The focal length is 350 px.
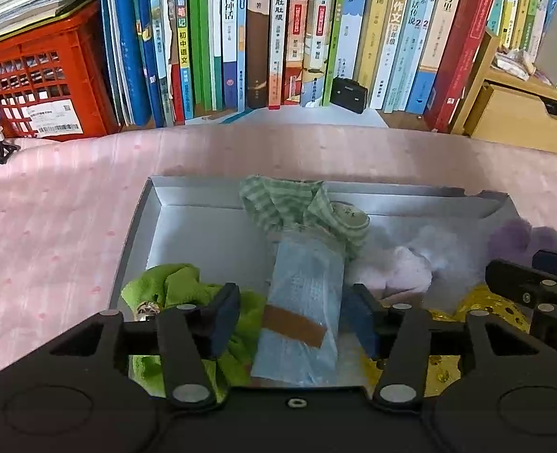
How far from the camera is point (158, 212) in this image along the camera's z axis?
10.46 inches

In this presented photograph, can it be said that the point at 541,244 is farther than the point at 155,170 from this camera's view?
No

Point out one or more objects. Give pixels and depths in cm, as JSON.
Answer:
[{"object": "pink-covered desk", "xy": [25, 248], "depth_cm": 24.3}, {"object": "green cloth", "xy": [171, 286], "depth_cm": 15.9}, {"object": "grey tray", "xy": [143, 234], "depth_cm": 24.0}, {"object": "blue packet", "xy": [304, 310], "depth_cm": 17.1}]

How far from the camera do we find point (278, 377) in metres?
0.16

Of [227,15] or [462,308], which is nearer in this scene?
[462,308]

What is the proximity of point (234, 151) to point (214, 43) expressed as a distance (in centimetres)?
10.6

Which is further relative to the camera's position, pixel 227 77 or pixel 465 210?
pixel 227 77

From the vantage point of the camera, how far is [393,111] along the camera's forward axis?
382 millimetres

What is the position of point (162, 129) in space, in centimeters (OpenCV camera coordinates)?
(-11.5, -9.4, 32.7)

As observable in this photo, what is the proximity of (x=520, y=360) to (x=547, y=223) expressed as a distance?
0.32 metres

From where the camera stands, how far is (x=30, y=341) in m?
0.20

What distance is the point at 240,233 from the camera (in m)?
0.26

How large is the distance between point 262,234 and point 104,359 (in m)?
0.20

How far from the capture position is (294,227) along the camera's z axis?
0.21m

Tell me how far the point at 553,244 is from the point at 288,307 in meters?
0.18

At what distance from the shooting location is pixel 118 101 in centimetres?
31.5

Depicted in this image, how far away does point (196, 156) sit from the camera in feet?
1.03

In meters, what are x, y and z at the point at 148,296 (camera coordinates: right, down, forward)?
(-0.061, 0.033, 0.157)
